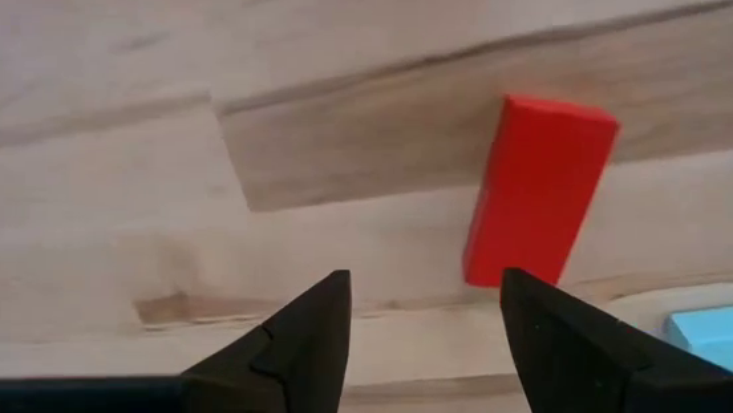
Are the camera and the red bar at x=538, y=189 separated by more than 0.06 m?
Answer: yes
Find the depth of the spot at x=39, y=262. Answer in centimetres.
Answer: 18.3 cm
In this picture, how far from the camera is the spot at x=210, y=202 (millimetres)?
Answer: 161 mm
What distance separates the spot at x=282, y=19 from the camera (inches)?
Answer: 5.1 in
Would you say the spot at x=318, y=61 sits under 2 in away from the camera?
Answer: no
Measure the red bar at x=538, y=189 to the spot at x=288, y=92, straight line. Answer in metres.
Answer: 0.086 m
